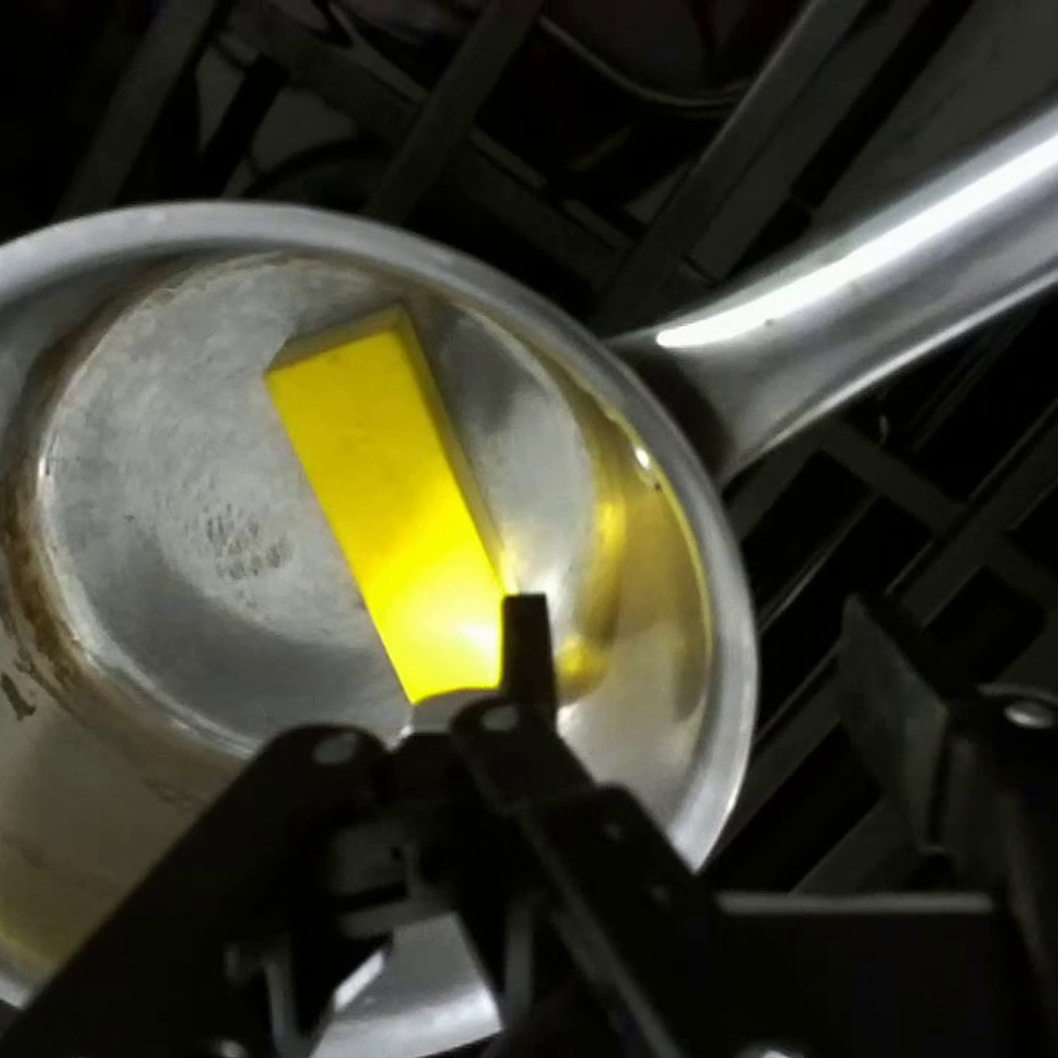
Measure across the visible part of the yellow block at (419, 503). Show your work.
Physical size: about 2.9 cm
Edge pixels: (335, 535), (470, 484)
Size in pixels = sqrt((470 - 335)^2 + (535 - 484)^2) = 144 px
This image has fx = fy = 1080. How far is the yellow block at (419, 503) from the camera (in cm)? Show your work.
Distance from the camera = focal length * physical size / size in pixels = 1080 * 2.9 / 144 = 21.8 cm
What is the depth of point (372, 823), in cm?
11.4
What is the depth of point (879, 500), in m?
0.258
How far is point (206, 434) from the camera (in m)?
0.226
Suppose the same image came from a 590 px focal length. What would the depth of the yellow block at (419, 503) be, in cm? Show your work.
Distance from the camera = focal length * physical size / size in pixels = 590 * 2.9 / 144 = 11.9 cm
